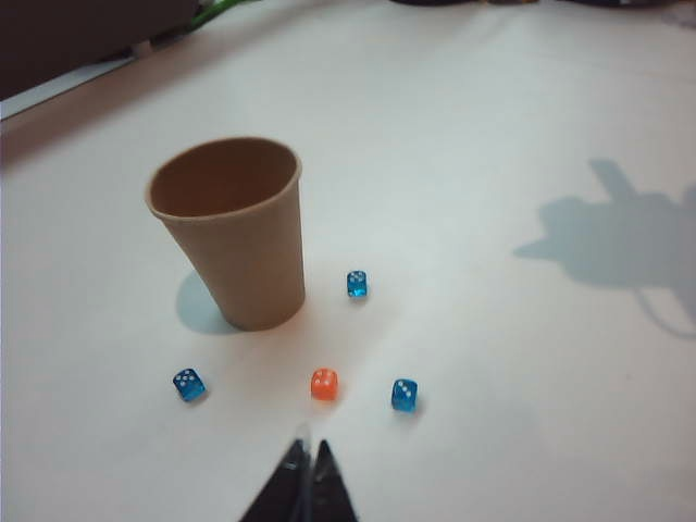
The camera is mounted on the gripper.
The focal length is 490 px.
Query: As the camera sees it, are both 'the gripper isn't left of the tan paper cup' and 'the tan paper cup isn't right of the gripper' true?
Result: yes
Query: Suppose the robot wants the tan paper cup dead centre in its view. Should it rotate the camera right or left?
Result: left
Query: Going from the top of the image toward the bottom, which do you get to later: the small orange die @ (324, 380) or the tan paper cup?
Result: the small orange die
